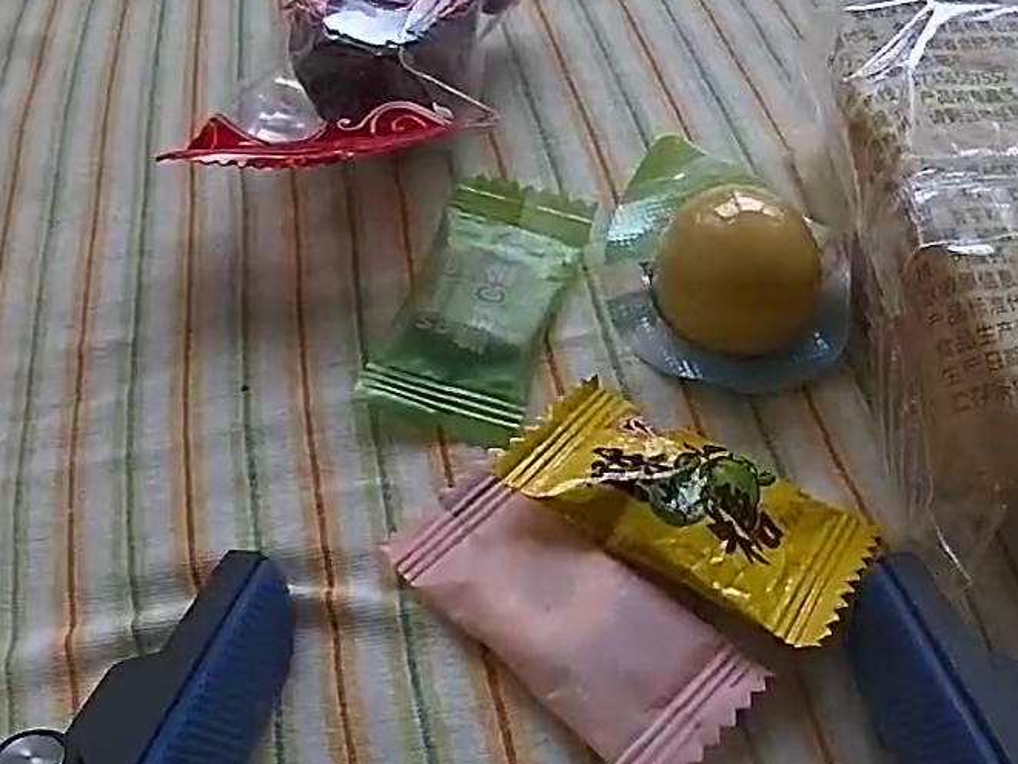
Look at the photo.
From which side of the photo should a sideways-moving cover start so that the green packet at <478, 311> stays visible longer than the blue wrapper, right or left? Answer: Right.
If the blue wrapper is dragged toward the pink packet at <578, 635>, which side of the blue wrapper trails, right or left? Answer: Right.
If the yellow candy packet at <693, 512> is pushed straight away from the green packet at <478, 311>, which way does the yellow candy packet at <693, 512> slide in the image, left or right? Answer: Right.
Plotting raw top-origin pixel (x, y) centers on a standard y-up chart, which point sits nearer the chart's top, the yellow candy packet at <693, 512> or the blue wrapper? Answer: The yellow candy packet.
